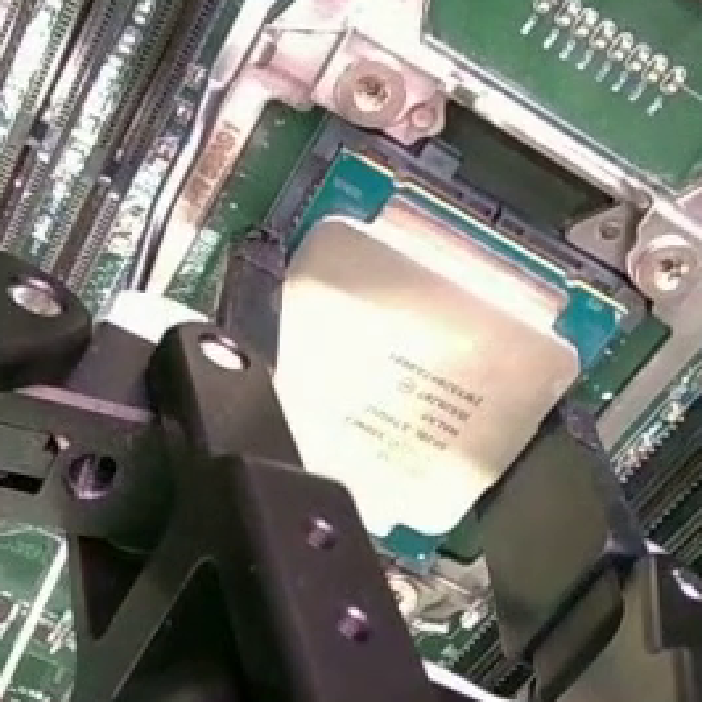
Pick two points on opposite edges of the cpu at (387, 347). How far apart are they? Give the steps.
Actual size ≈ 4.3 cm
Edge pixels: (284, 282), (531, 439)
Size in the image = √((531 - 284)² + (439 - 282)²) = 293 px
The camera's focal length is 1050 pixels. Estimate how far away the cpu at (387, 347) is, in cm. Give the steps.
Distance from the camera = focal length × actual size / size in the image = 1050 × 4.3 / 293 = 15.4 cm
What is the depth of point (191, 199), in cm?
14.1
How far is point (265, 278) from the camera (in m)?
0.135
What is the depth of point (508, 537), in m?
0.152
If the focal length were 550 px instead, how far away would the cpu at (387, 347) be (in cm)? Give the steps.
Distance from the camera = focal length × actual size / size in the image = 550 × 4.3 / 293 = 8.1 cm
